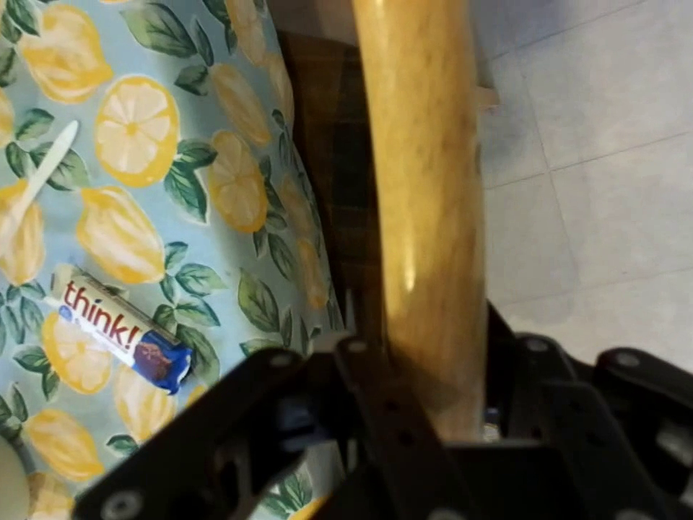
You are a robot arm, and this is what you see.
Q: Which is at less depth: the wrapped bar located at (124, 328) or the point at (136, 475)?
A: point at (136, 475)
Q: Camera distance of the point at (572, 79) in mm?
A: 984
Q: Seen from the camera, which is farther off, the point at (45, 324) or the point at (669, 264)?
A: point at (669, 264)
